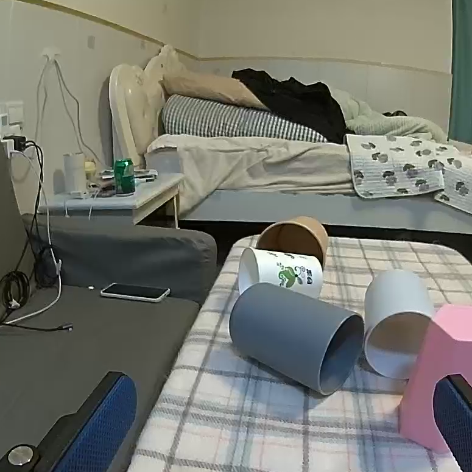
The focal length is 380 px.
**Would moving the phone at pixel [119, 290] a bit to the left, as the camera sees it, bring it sideways closer to the grey cup at pixel [309, 339]?**
no

**Suppose someone pokes the phone so it slides right in the picture; does it go toward the centre or away from the centre of the frame?**
toward the centre

**Suppose a sound pulse were emitted from the camera. Which would it hit sooner, the grey cup at pixel [309, 339] or the phone?**
the grey cup

**Should a planner that only sees the left half of the picture be able to grasp the grey cup at pixel [309, 339]?**
no

